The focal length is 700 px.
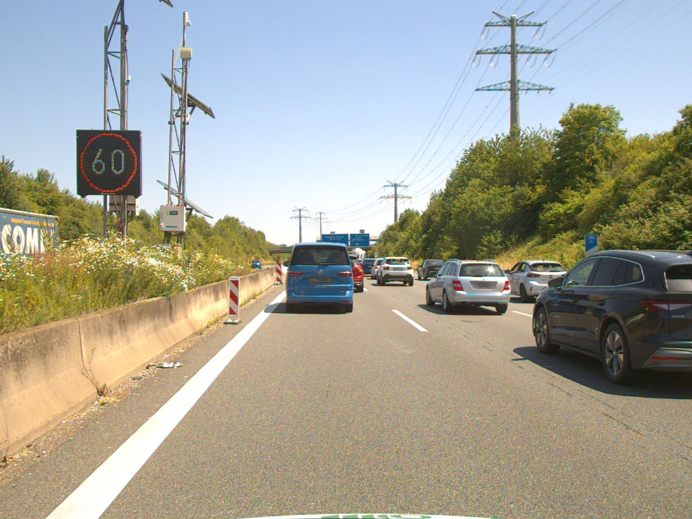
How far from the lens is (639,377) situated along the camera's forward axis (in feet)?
27.5

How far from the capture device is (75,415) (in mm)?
6613

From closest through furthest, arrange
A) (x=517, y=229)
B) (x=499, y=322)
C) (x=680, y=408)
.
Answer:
(x=680, y=408) < (x=499, y=322) < (x=517, y=229)

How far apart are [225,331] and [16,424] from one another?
28.7ft

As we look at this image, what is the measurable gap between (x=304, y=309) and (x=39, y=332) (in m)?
14.4

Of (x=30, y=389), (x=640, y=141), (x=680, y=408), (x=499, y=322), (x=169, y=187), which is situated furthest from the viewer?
(x=640, y=141)

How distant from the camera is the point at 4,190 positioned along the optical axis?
201 ft

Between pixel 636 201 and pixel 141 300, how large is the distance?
3541 centimetres

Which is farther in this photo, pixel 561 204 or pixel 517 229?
pixel 517 229

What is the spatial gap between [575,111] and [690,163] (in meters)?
25.3

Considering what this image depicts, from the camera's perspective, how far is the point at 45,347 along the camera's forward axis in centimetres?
639

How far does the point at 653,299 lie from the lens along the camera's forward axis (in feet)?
26.4

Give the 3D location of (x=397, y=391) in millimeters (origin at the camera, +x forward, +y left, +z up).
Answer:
(7987, -590, -1433)

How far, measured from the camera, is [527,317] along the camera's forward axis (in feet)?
59.9

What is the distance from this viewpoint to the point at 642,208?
38402mm

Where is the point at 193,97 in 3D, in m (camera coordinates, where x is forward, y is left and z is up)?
(18.16, 3.97, 4.03)

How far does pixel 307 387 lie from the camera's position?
26.9ft

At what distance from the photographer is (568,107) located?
228 ft

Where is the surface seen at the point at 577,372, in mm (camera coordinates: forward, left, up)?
(9417, -3106, -1448)

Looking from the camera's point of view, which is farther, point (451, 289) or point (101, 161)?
point (451, 289)

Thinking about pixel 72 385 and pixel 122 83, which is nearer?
pixel 72 385

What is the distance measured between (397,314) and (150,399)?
1180 centimetres

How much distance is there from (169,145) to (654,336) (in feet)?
42.3
